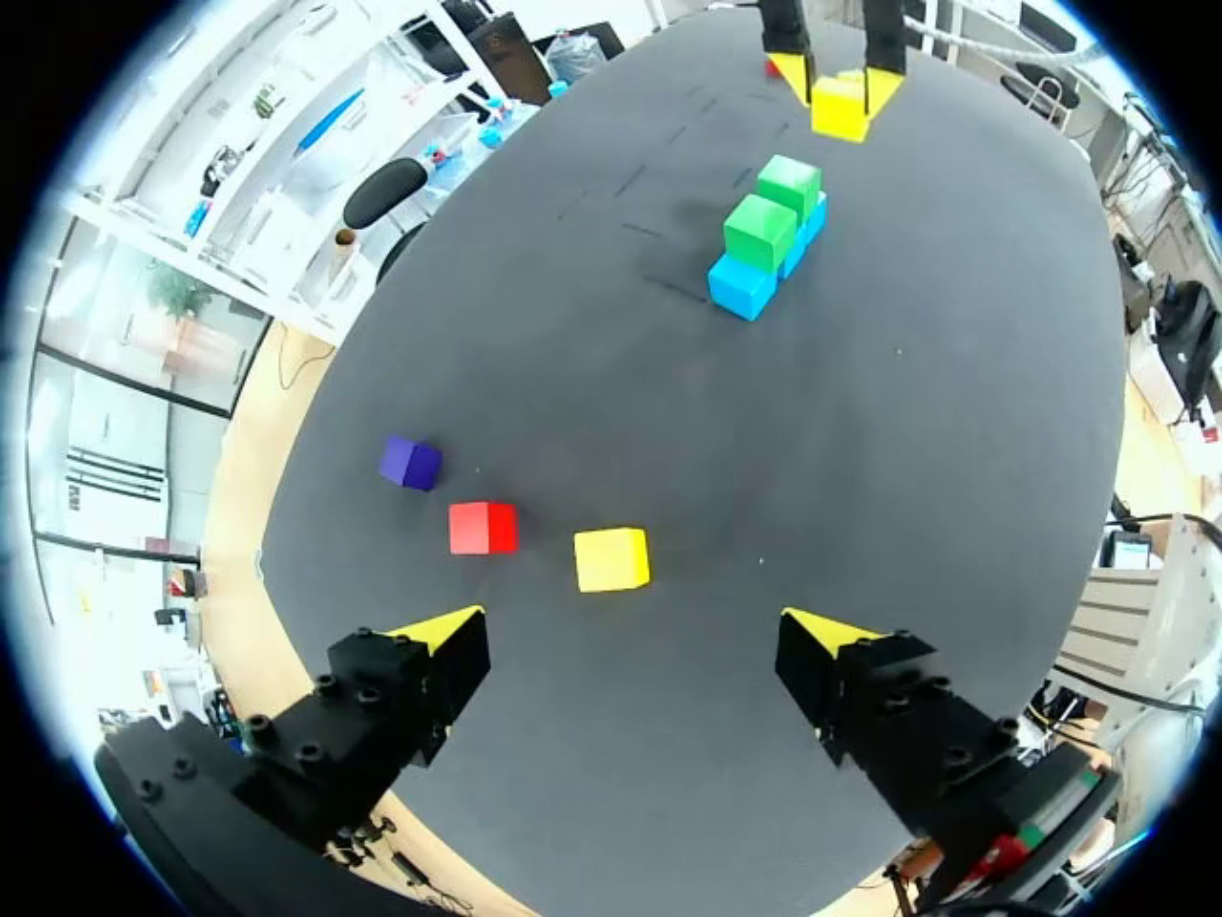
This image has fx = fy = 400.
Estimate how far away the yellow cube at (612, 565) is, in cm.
19.7
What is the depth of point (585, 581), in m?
0.194
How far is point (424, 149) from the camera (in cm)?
89.3
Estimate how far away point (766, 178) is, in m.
0.175
